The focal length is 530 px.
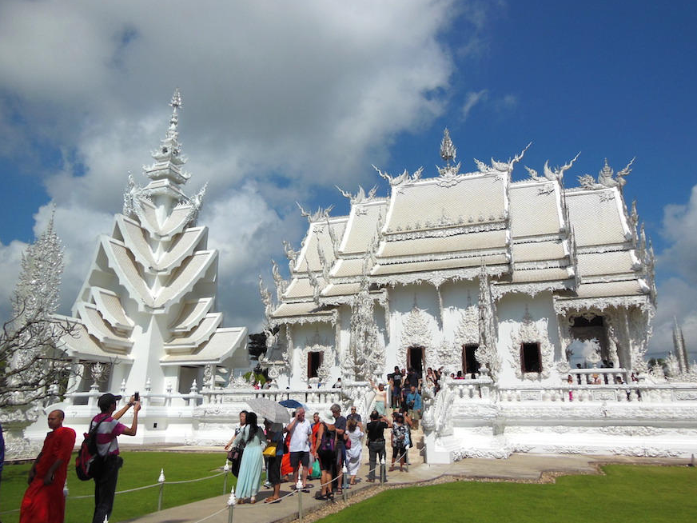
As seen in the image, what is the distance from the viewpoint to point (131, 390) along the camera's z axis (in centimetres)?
1878

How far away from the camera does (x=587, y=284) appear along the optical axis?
1858 cm

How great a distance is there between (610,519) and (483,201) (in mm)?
15782

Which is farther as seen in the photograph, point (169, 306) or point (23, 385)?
point (169, 306)

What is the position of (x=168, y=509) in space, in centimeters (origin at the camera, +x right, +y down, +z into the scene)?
(-220, 303, 653)

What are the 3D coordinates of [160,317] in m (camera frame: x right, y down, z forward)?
(-7.03, 2.11, 19.98)

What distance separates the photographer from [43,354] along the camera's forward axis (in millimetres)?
14896

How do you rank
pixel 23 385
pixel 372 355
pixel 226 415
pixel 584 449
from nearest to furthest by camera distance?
1. pixel 23 385
2. pixel 584 449
3. pixel 226 415
4. pixel 372 355

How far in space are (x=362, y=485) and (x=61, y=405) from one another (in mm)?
13398

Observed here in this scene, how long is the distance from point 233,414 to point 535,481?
8.94 meters

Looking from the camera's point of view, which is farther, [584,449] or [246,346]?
[246,346]

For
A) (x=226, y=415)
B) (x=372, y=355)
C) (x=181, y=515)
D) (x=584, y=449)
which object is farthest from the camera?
(x=372, y=355)

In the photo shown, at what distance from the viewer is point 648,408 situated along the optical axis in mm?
11865

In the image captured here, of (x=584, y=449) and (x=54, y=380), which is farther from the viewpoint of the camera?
(x=584, y=449)

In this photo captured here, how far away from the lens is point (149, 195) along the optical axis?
909 inches

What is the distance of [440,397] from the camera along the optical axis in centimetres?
1108

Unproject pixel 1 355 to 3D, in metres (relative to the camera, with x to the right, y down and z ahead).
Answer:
(-5.59, 1.51, 8.62)

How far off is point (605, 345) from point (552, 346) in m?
5.18

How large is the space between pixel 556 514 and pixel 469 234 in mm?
14078

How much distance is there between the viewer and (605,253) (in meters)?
19.7

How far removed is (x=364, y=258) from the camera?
67.0 ft

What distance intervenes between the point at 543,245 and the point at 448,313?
13.9ft

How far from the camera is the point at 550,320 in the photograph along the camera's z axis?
17.7m
